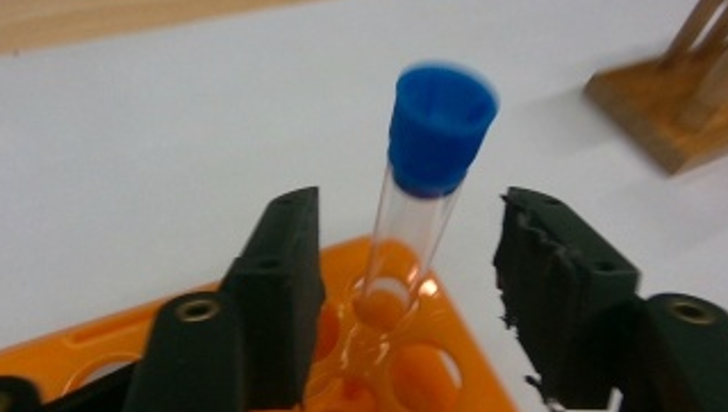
Judging from the image, how far is the surface at <285, 356> from the surface at <105, 242>? Roughly is fine. Don't use digits. fourteen centimetres
Judging from the image, how far is the surface at <651, 96> from the surface at <592, 114>? Roughly is fine. Don't use digits. three centimetres
Judging from the image, how far is the surface at <401, 317> from the surface at <237, 117>? Roughly is fine. Don't use digits. fifteen centimetres
Camera-to-surface at <651, 96> range? Roughly is fine. Don't use digits. twenty-six centimetres
Need depth of the surface at <401, 317> from the camera. Roughly is fine. Don't use digits. thirteen centimetres
Out of the surface at <105, 242> and the surface at <435, 351>, which one is the farther away? the surface at <105, 242>
